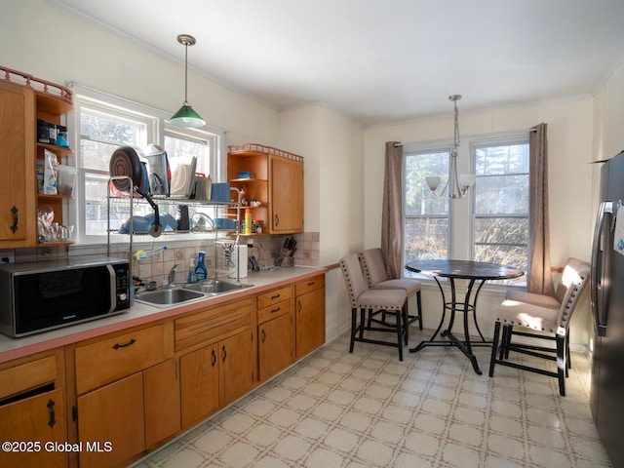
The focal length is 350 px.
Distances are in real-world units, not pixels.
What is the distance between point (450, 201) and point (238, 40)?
116 inches

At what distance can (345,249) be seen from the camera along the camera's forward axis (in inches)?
168

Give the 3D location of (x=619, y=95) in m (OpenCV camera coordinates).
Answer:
(2.44, -1.10, 2.75)

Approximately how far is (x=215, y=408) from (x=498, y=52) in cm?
328

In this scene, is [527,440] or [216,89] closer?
[527,440]

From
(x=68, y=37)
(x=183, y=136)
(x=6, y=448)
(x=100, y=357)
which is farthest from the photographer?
(x=183, y=136)

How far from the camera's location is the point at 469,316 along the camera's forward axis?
4.06 m

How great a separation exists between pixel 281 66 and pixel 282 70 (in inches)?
2.8

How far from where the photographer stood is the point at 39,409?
4.81 ft

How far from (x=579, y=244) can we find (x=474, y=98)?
6.02 feet

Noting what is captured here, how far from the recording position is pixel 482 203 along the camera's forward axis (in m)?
4.04

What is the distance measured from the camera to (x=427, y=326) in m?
4.32

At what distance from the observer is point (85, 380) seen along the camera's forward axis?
163cm

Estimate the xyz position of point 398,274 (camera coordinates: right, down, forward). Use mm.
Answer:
(1079, 506, 4336)

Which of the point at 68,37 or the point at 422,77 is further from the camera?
the point at 422,77

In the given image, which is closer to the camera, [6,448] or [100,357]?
[6,448]

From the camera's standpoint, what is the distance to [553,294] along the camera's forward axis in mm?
3574

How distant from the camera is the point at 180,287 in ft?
8.62

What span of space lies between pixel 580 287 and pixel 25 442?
11.4 feet

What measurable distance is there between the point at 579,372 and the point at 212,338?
10.5 ft

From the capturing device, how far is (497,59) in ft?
9.01

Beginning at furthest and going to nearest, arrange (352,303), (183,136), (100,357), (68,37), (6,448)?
(352,303), (183,136), (68,37), (100,357), (6,448)

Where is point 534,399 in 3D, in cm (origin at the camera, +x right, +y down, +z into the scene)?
(171, 127, 267)
